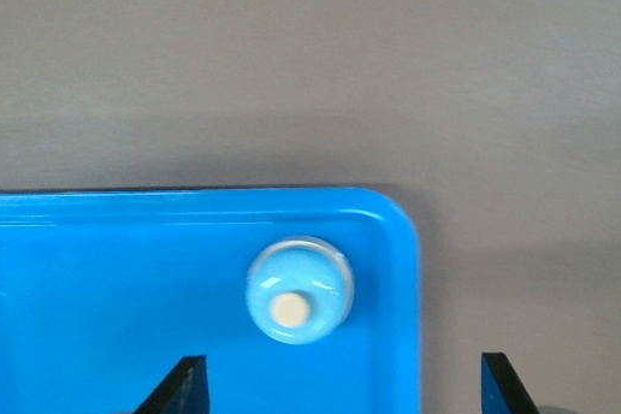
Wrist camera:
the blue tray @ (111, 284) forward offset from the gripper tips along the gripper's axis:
0.14 m
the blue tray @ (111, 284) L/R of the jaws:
Left
